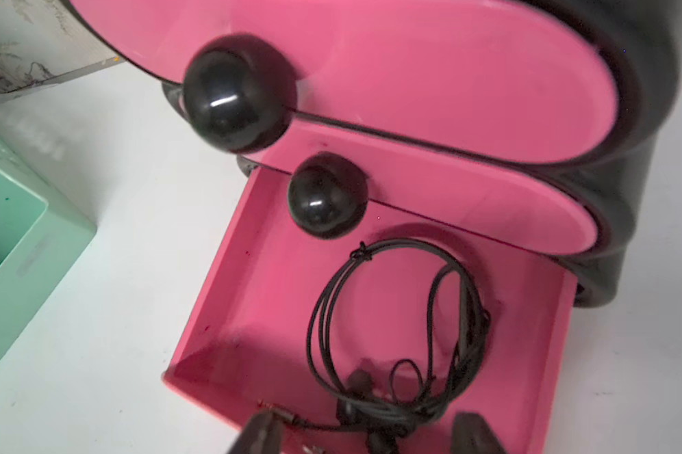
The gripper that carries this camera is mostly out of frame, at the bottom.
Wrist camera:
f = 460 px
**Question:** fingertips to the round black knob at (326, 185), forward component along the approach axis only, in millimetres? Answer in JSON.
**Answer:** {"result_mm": 84}

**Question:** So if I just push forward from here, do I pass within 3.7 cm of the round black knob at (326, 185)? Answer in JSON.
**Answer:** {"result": true}

